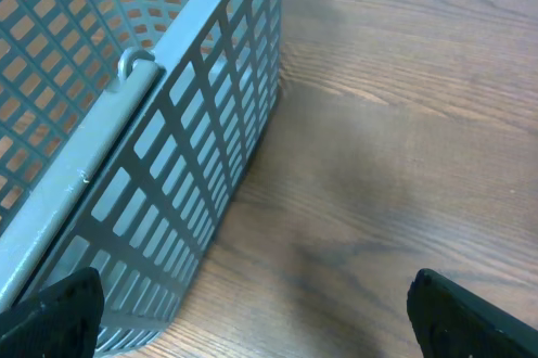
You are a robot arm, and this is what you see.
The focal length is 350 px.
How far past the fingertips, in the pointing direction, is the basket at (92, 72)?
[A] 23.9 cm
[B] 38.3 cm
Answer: B
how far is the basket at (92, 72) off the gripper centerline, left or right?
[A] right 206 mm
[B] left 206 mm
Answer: B
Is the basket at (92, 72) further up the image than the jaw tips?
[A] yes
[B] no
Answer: A
